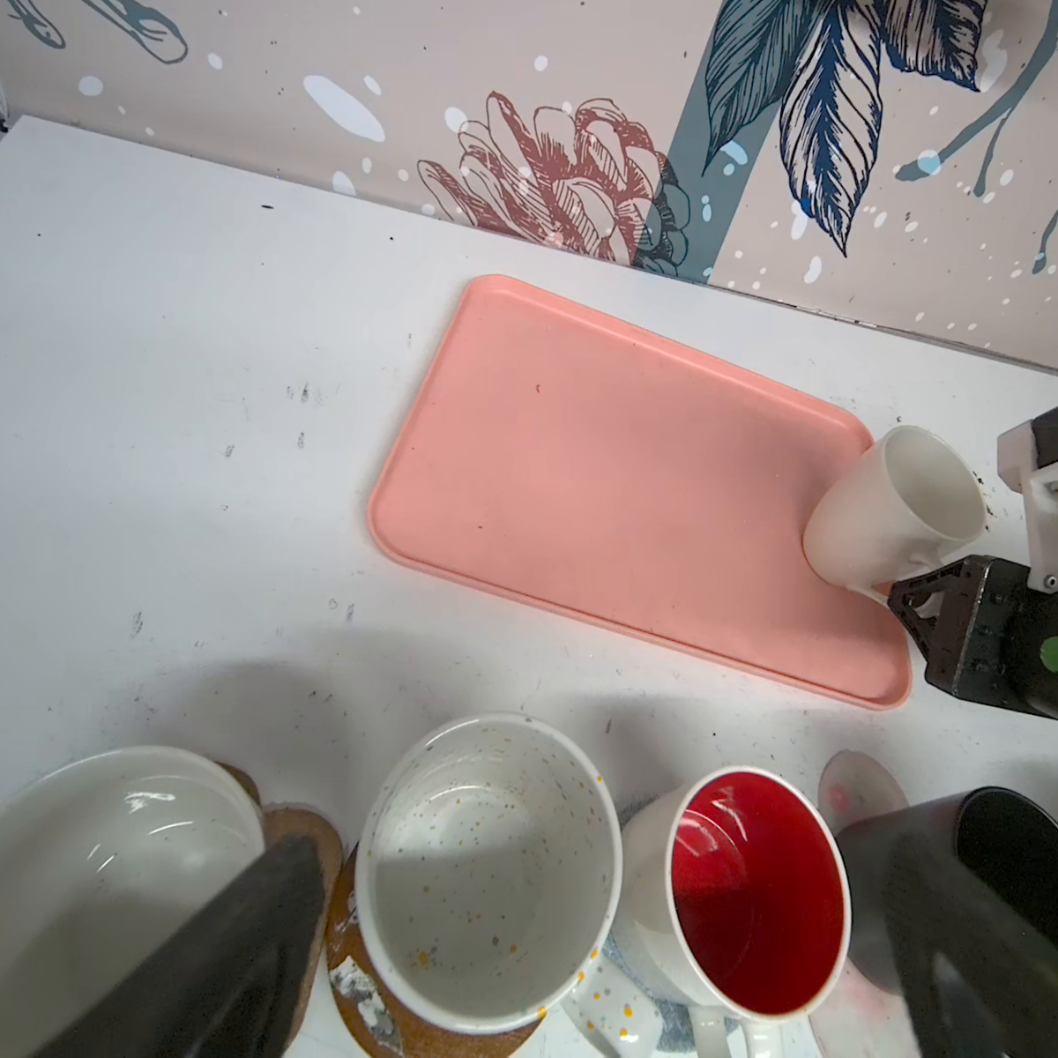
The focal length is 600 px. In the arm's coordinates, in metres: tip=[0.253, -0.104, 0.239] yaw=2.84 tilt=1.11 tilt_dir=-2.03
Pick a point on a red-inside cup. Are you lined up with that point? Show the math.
Red-inside cup: pixel (756, 865)
Spot straight below the gripper: (443, 931)
Gap right in the picture ≈ 0.153 m
Gap up in the picture ≈ 0.028 m
Picture right, in the arm's axes = (cos(yaw), sin(yaw)) = (cos(2.84), sin(2.84)) = (-0.955, 0.297)
Picture up, in the arm's axes = (-sin(yaw), cos(yaw)) = (-0.297, -0.955)
Move = gap right * picture right + gap up * picture up = 0.153 * (-0.955, 0.297) + 0.028 * (-0.297, -0.955) = (-0.154, 0.019) m
Goal = tip + move = (0.253, -0.104) + (-0.154, 0.019) = (0.099, -0.085) m
Distance to move = sqrt((-0.154)^2 + 0.019^2) = 0.155 m
Lined up (within 0.02 m)? 0.155 >= 0.02, so no
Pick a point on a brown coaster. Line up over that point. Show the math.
Brown coaster: pixel (386, 1026)
Spot straight below the gripper: (443, 931)
Gap right in the picture ≈ -0.018 m
Gap up in the picture ≈ -0.030 m
Picture right, in the arm's axes = (cos(yaw), sin(yaw)) = (cos(2.84), sin(2.84)) = (-0.955, 0.297)
Picture up, in the arm's axes = (-sin(yaw), cos(yaw)) = (-0.297, -0.955)
Move = gap right * picture right + gap up * picture up = -0.018 * (-0.955, 0.297) + (-0.030) * (-0.297, -0.955) = (0.026, 0.023) m
Goal = tip + move = (0.253, -0.104) + (0.026, 0.023) = (0.279, -0.081) m
Distance to move = sqrt(0.026^2 + 0.023^2) = 0.035 m
Lined up before the move (within 0.02 m)? 0.035 >= 0.02, so no
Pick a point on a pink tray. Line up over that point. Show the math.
Pink tray: pixel (604, 479)
Spot straight below the gripper: (443, 931)
Gap right in the picture ≈ 0.081 m
Gap up in the picture ≈ 0.260 m
Picture right, in the arm's axes = (cos(yaw), sin(yaw)) = (cos(2.84), sin(2.84)) = (-0.955, 0.297)
Picture up, in the arm's axes = (-sin(yaw), cos(yaw)) = (-0.297, -0.955)
Move = gap right * picture right + gap up * picture up = 0.081 * (-0.955, 0.297) + 0.260 * (-0.297, -0.955) = (-0.155, -0.224) m
Goal = tip + move = (0.253, -0.104) + (-0.155, -0.224) = (0.098, -0.328) m
Distance to move = sqrt((-0.155)^2 + (-0.224)^2) = 0.272 m
Lined up before the move (within 0.02 m)? 0.272 >= 0.02, so no
